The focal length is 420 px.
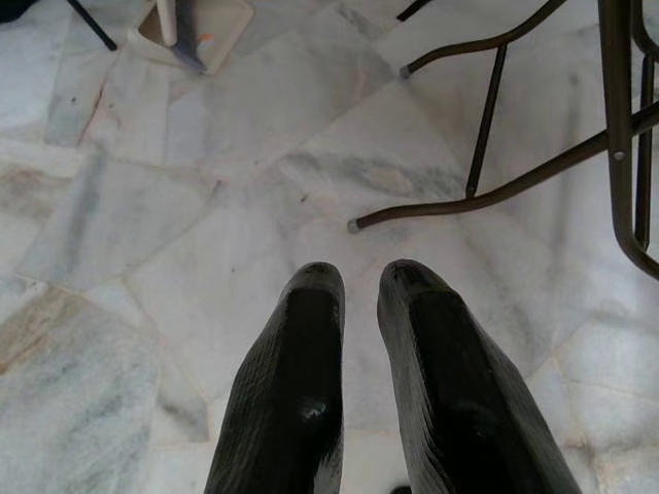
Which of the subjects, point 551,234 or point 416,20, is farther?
point 416,20

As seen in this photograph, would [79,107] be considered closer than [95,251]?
No

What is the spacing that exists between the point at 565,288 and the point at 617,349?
0.407 ft

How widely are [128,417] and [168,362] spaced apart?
0.11m

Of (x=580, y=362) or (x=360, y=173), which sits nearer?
(x=580, y=362)

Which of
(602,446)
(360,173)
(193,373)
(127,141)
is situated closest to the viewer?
(602,446)

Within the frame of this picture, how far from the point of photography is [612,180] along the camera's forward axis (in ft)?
1.61

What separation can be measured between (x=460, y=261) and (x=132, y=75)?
970mm

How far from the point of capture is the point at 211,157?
95.8 centimetres

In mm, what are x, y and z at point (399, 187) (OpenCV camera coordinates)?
(142, -125, 868)

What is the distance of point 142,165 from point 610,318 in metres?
1.01

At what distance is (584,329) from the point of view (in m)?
0.71

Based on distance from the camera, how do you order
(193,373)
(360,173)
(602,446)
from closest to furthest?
(602,446)
(193,373)
(360,173)

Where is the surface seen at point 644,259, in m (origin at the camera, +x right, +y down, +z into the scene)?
(0.452, 0.017, 0.596)

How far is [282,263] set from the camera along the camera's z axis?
829 millimetres

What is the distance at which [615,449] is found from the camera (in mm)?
636

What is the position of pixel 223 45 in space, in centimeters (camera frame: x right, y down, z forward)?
(-28.2, -53.6, 110.2)

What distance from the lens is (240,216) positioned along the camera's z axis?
886 millimetres

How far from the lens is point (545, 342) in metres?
0.71

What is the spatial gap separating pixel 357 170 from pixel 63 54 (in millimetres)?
958

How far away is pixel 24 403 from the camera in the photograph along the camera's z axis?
2.556ft

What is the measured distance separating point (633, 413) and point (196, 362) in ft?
2.41

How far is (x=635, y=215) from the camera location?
64.4 cm
